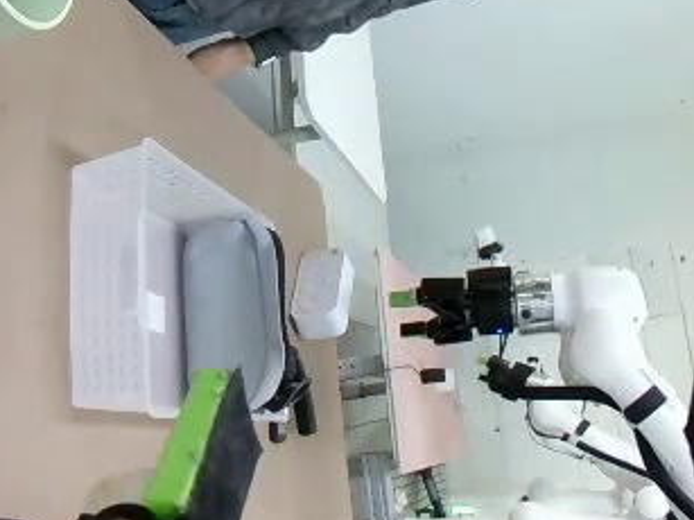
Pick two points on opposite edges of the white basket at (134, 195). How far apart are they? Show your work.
Physical size ~ 22.2 cm
Edge pixels: (166, 150), (166, 417)
Apparent size = 417 - 150 = 267 px
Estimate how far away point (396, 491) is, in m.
2.092
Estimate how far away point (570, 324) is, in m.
1.005
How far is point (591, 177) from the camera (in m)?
3.846
